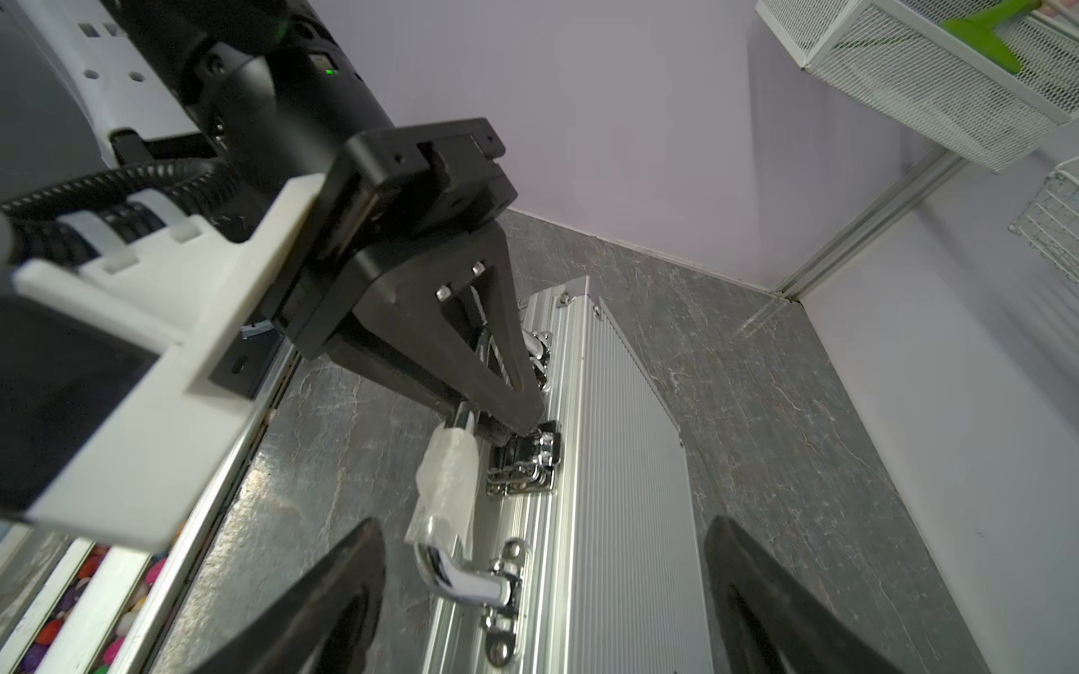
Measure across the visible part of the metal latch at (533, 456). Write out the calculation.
True size ~ 3.0 cm
Edges: (489, 462), (560, 454)
Size in pixels = sqrt((560 - 489)**2 + (462 - 454)**2) = 71 px
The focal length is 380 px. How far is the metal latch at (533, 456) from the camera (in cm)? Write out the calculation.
Distance from the camera = focal length * true size / size in pixels = 380 * 3.0 / 71 = 16.1 cm
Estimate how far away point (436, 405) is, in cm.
14.9
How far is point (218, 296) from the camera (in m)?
0.087
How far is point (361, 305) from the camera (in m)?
0.115
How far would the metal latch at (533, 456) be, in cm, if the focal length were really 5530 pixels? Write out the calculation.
Distance from the camera = focal length * true size / size in pixels = 5530 * 3.0 / 71 = 233.7 cm
